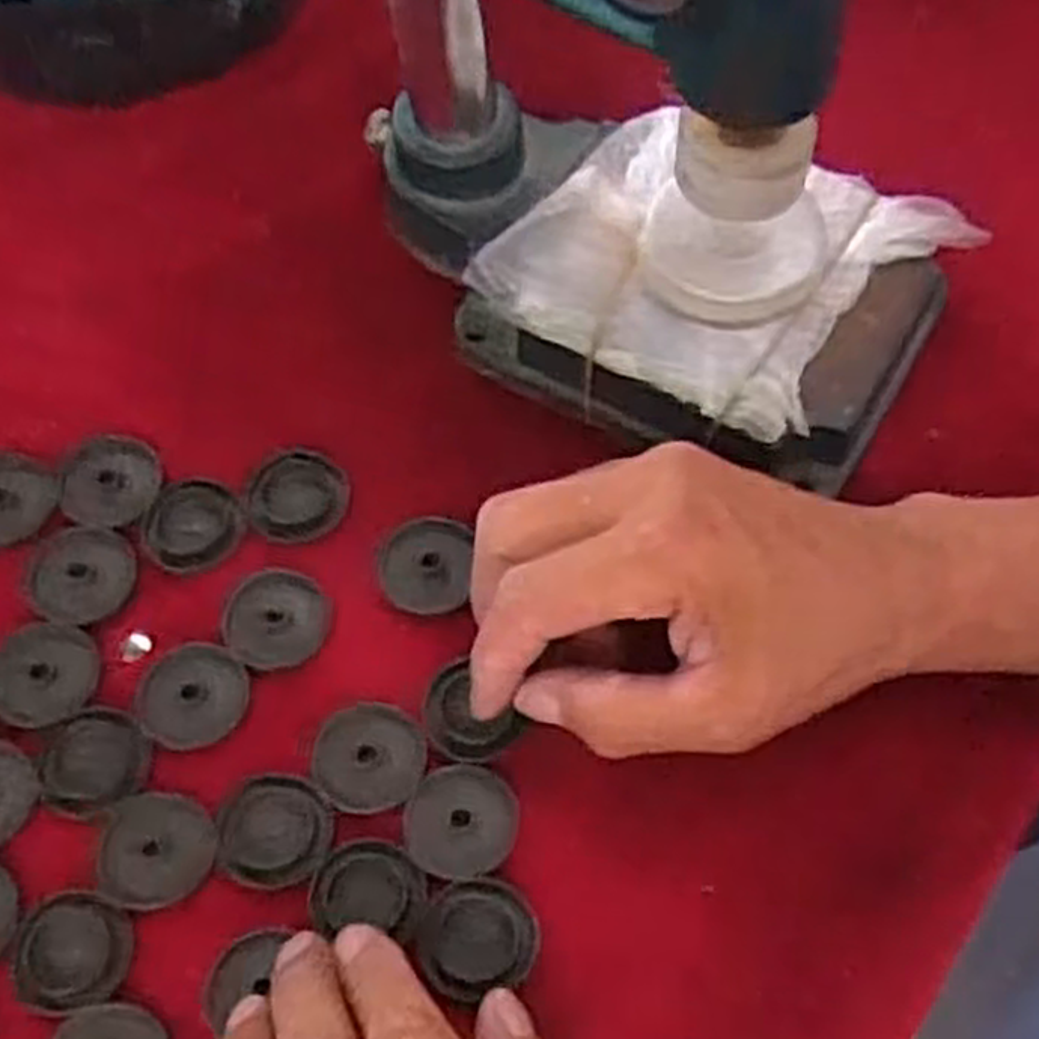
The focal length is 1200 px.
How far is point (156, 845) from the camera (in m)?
0.345
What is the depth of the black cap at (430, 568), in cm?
38.5
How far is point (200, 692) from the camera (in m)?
0.363
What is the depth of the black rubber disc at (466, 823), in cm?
35.0
